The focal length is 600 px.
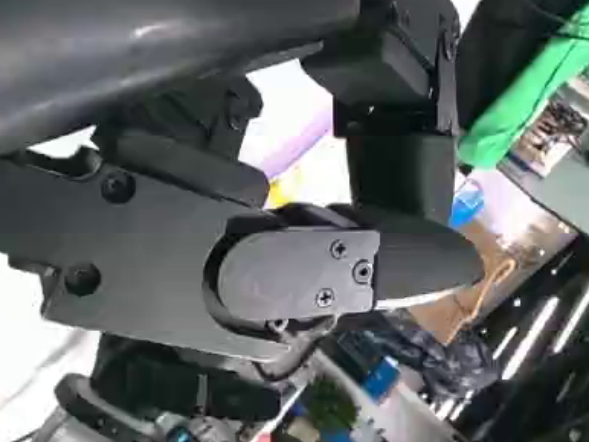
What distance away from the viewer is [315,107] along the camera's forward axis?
0.418m

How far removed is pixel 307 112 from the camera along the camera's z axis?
0.415 m

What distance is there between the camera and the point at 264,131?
0.399m

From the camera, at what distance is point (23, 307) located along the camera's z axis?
335mm

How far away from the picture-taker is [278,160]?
41.6 centimetres
